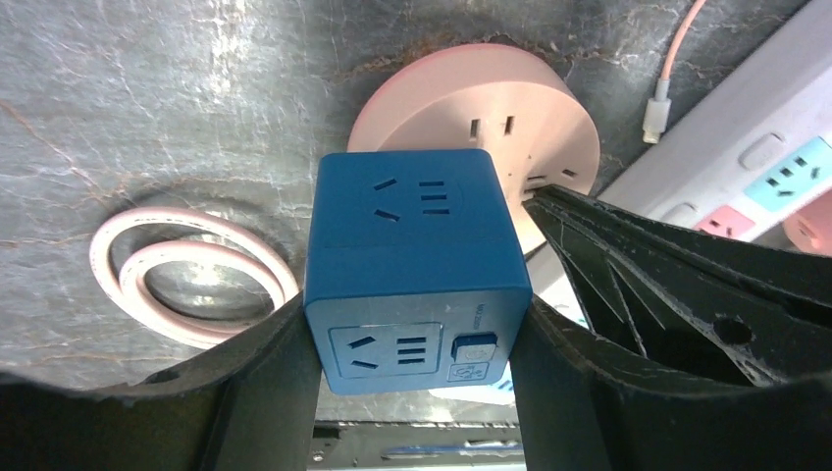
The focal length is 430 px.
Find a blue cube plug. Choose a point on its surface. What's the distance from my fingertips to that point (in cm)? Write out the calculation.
Where the fingertips would meet: pixel (417, 289), depth ≈ 14.9 cm
Blue cube plug: pixel (417, 296), depth ≈ 10.4 cm
Forward = object depth - fingertip depth = 10.4 - 14.9 = -4.5 cm
Right of the fingertips ≈ 0.1 cm
Down from the fingertips ≈ -0.4 cm
Total distance = √(forward² + right² + down²) = √((-4.5)² + 0.1² + (-0.4)²) = 4.5 cm
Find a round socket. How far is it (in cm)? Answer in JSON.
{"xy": [481, 97], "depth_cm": 13.8}
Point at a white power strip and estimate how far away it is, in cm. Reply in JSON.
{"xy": [763, 113], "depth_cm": 16.5}
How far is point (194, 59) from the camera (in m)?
0.148
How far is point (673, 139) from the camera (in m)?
0.193
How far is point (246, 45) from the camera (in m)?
0.147
